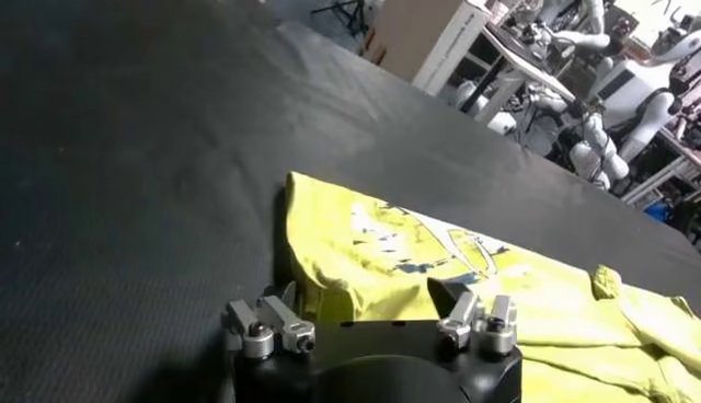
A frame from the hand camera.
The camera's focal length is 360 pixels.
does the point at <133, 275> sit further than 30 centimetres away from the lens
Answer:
no
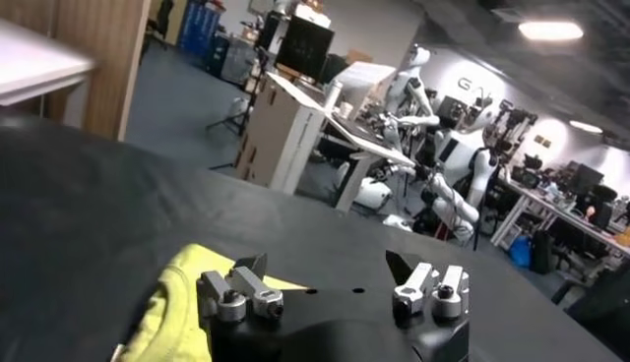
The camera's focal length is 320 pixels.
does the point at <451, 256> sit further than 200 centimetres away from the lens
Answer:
no
